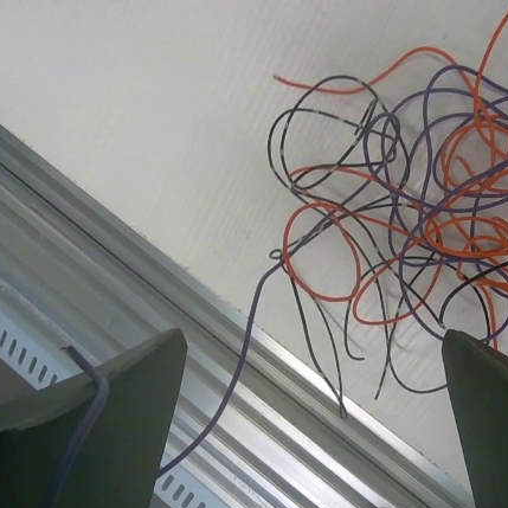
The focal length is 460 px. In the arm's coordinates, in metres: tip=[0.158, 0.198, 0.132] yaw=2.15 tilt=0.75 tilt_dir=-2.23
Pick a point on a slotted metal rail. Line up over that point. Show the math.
Slotted metal rail: at (113, 272)
Where the gripper would land: (380, 277)
Error right in the image ≈ -0.190 m
Error up in the image ≈ -0.005 m
Image right, in the arm's axes = (cos(yaw), sin(yaw)) = (cos(2.15), sin(2.15)) = (-0.547, 0.837)
Image up, in the arm's axes = (-sin(yaw), cos(yaw)) = (-0.837, -0.547)
Move = error right × image right + error up × image up = -0.190 × (-0.547, 0.837) + (-0.005) × (-0.837, -0.547) = (0.108, -0.156) m
Target = tip + move = (0.158, 0.198) + (0.108, -0.156) = (0.266, 0.042) m
Length of the move = √(0.108² + (-0.156)²) = 0.190 m
Lined up already (within 0.02 m)? 0.190 ≥ 0.02, so no
